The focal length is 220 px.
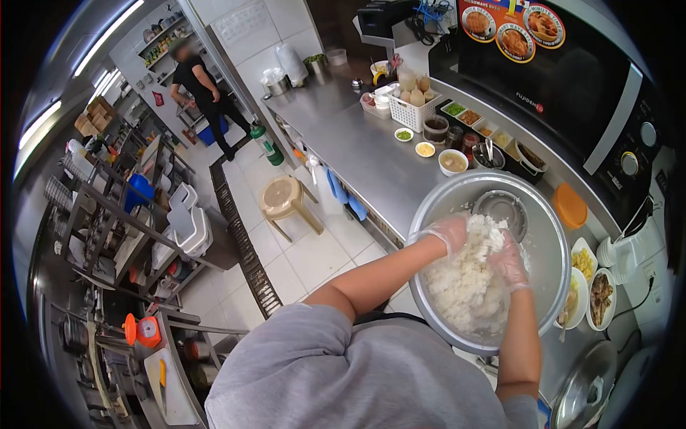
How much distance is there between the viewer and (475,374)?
7.45 inches

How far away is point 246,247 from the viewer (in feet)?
6.09

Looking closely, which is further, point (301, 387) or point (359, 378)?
point (359, 378)

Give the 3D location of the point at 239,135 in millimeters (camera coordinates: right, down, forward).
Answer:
(-1541, -1226, 2733)

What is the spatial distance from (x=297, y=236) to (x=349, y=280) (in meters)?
1.47

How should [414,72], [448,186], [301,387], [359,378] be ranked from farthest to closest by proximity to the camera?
[414,72], [448,186], [359,378], [301,387]

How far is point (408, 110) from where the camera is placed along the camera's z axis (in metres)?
0.75

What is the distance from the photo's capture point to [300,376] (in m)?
0.14

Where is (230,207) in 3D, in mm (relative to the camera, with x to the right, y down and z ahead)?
(-1234, -132, 2117)

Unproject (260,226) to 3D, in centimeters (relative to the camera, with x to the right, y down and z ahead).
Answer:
(-78.9, 5.6, 192.4)

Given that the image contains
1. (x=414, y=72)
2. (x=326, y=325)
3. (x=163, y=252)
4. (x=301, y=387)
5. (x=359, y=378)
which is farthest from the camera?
(x=163, y=252)

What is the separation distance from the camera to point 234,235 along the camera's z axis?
6.451ft

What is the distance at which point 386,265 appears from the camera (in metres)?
0.37

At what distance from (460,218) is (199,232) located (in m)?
1.58

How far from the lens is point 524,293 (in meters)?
0.29

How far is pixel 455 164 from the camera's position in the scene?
2.193 feet

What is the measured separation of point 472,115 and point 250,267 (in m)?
1.88

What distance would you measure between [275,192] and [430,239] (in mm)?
1263

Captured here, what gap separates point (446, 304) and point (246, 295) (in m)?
1.65

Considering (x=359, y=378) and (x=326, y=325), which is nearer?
(x=359, y=378)

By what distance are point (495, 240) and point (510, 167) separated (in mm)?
368

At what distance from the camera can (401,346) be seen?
0.680 feet
